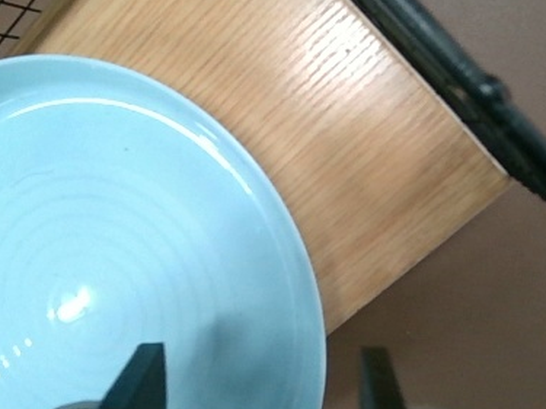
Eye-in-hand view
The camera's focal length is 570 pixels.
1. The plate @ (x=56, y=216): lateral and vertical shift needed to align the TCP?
About 0.078 meters to the left and 0.039 meters up.
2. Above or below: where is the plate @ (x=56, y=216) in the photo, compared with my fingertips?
The plate @ (x=56, y=216) appears above the fingertips in the photo.
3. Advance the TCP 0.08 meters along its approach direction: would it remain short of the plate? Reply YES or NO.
NO.
